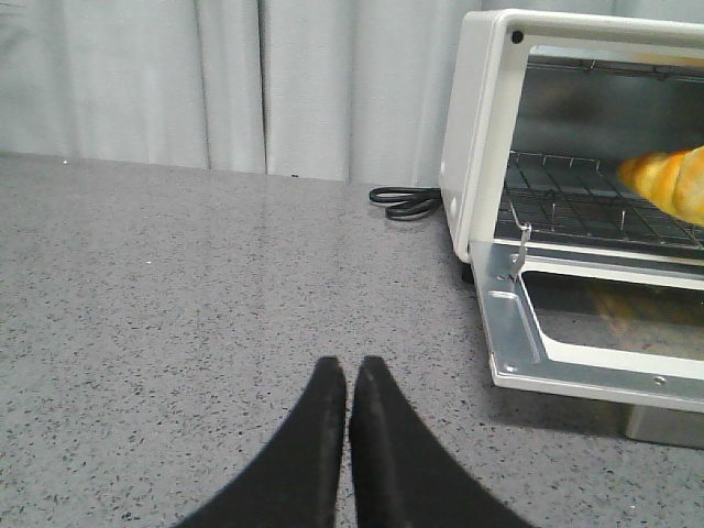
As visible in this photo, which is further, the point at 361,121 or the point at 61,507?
the point at 361,121

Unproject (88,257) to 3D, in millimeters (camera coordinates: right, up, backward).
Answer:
(-210, -13, -435)

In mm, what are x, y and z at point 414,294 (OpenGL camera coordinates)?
(47, -40, -415)

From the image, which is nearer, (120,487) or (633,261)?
(120,487)

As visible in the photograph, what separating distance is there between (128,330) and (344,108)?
392 mm

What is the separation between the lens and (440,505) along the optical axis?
2.53 inches

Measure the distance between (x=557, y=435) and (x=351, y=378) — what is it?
225 mm

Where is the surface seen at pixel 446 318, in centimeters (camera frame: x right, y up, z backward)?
(6.6, -5.4, -38.6)

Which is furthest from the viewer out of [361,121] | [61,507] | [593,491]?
[361,121]

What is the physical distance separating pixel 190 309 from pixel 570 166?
375 mm

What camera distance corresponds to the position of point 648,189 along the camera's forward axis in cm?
40.6

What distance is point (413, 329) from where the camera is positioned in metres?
0.37

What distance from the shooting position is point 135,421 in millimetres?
273

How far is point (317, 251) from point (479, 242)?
0.14 metres

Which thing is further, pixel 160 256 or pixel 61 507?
pixel 160 256

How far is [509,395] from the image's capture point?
31.1cm

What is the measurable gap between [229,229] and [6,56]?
0.38m

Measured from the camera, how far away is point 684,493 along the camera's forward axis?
0.833ft

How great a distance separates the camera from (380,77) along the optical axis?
0.64 meters

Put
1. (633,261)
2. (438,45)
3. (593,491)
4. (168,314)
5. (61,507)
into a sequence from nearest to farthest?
(61,507), (593,491), (168,314), (633,261), (438,45)

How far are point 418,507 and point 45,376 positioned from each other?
0.30 metres

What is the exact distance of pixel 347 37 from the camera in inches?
24.32

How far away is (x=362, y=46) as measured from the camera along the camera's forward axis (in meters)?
0.62
